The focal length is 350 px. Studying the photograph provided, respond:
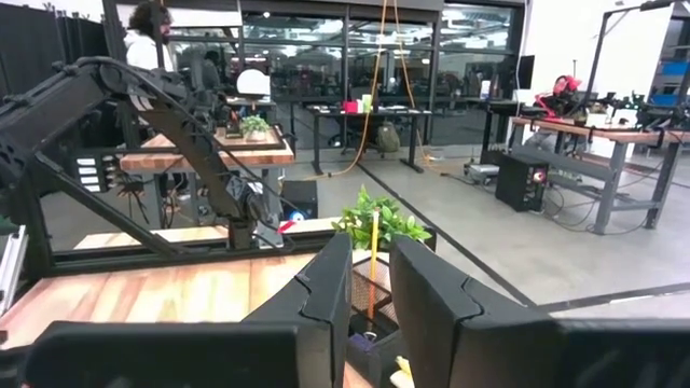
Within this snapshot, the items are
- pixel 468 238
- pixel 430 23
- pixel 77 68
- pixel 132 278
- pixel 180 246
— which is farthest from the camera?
pixel 430 23

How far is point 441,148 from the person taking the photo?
5.210 m

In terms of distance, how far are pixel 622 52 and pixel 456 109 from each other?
196.3 centimetres

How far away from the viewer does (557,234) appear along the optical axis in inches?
113.09

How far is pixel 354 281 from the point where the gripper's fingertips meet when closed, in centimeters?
42.8

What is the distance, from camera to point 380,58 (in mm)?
4751

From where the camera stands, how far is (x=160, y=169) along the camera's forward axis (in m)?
1.600

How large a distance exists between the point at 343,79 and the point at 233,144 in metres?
3.139

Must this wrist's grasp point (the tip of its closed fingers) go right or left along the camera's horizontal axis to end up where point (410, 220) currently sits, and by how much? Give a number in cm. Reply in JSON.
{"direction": "right", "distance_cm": 11.1}

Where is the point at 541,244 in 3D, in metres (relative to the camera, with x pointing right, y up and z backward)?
(1.540, -0.418, -2.701)

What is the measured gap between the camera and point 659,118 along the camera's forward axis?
9.082ft

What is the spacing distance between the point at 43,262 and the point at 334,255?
0.786 metres

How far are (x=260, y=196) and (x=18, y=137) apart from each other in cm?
40.2

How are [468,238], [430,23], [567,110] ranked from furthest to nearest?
[430,23], [567,110], [468,238]

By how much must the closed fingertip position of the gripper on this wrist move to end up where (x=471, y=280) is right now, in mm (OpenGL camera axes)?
(17, -1, 34)

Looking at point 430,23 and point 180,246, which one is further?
point 430,23

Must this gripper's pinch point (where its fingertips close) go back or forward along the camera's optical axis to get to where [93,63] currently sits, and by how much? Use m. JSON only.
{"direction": "forward", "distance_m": 0.280}

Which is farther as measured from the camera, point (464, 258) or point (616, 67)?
point (616, 67)

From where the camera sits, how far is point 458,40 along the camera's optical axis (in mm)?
4981

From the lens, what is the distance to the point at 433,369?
7.4cm

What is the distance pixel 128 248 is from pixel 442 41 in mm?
5135

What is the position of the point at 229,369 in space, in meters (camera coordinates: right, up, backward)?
(-0.011, -0.017, -0.034)

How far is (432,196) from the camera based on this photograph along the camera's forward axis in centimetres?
369.4

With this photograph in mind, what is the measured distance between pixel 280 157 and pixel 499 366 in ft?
5.422

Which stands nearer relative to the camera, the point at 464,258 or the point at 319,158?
the point at 464,258

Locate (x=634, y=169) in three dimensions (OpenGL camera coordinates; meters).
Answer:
(2.498, 0.175, -2.972)

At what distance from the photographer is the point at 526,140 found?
3613 mm
